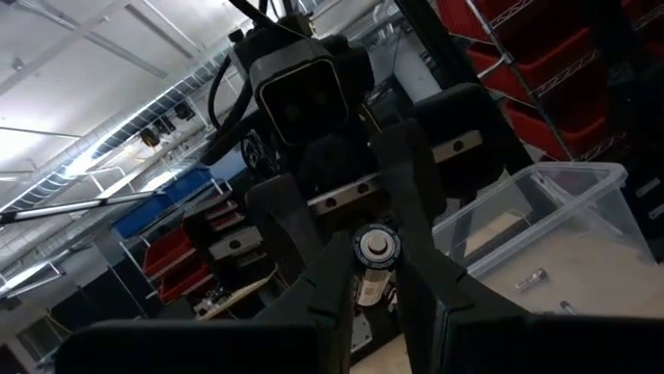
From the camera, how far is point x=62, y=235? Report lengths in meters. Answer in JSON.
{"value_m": 4.34}

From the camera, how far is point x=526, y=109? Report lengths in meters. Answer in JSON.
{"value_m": 1.44}

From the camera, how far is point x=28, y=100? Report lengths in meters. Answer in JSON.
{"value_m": 3.07}

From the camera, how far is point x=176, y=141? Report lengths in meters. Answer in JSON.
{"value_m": 4.42}

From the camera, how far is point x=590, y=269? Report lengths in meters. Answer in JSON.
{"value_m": 0.46}

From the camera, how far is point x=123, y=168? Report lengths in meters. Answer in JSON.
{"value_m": 4.44}

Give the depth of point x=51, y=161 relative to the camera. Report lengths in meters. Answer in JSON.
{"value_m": 3.79}

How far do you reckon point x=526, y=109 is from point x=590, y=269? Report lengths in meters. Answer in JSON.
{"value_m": 1.19}

